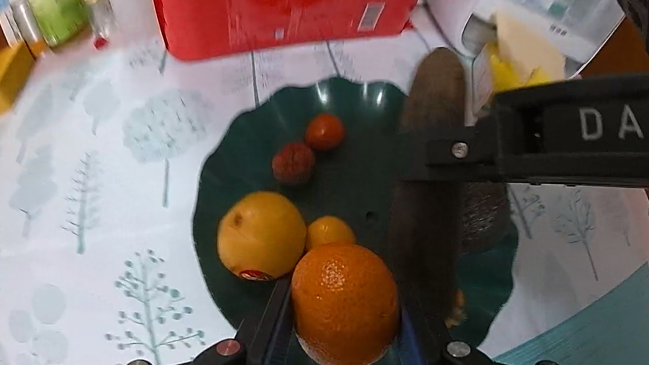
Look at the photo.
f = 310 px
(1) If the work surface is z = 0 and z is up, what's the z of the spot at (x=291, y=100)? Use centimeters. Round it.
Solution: 2 centimetres
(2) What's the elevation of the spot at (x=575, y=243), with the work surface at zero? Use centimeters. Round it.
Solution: 0 centimetres
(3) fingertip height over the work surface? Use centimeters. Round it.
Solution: 8 centimetres
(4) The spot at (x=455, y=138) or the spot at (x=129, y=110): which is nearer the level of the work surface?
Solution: The spot at (x=129, y=110)
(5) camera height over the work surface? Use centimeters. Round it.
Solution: 21 centimetres
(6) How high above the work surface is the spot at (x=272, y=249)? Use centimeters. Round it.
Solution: 4 centimetres
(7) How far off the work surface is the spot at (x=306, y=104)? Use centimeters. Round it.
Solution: 2 centimetres
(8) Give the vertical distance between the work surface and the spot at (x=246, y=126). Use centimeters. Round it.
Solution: 2 centimetres
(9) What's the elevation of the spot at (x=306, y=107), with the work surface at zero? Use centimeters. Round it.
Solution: 2 centimetres
